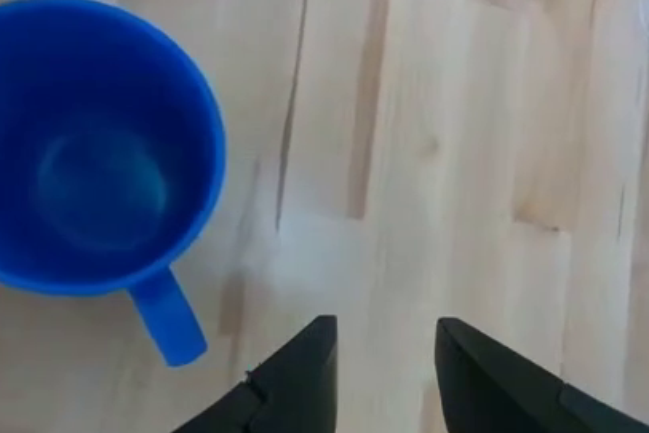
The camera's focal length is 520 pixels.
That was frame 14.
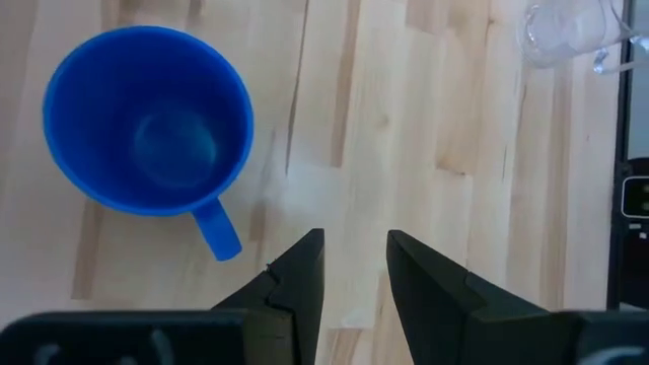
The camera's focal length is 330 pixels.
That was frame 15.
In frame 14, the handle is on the left.
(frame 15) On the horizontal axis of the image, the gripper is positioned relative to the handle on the right.
